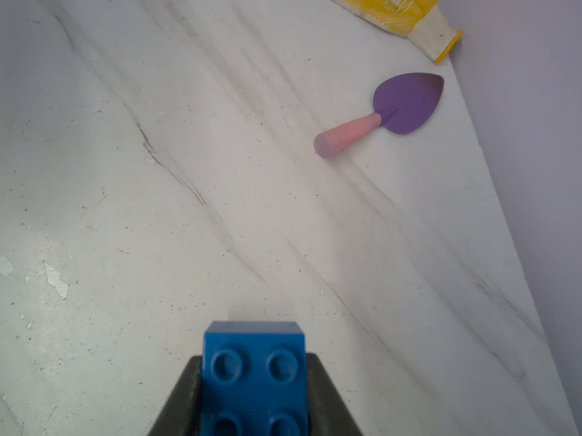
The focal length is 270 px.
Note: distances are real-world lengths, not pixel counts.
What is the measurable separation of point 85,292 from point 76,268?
0.024 meters

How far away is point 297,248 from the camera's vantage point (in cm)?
31.1

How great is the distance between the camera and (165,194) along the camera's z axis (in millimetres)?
275

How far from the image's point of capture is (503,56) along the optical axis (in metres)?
0.414

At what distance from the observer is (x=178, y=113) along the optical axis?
296 millimetres

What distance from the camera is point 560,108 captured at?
37.4cm

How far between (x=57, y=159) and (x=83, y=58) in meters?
0.115

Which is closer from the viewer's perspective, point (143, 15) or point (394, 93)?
point (143, 15)

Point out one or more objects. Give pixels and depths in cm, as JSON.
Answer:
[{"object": "dark blue brick", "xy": [253, 393], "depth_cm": 7.5}]

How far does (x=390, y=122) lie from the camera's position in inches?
14.91

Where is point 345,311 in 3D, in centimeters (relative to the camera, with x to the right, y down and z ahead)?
(5.9, 9.8, 31.5)

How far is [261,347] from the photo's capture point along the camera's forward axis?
7.9 centimetres

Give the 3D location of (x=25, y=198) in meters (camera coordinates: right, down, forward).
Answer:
(-0.264, -0.018, 0.231)

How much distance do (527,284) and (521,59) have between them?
27.2 cm

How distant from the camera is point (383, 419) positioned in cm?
30.5

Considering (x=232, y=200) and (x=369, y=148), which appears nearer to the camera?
(x=232, y=200)

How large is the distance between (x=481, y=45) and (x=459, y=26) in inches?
1.95

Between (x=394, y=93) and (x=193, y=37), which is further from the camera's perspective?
(x=394, y=93)
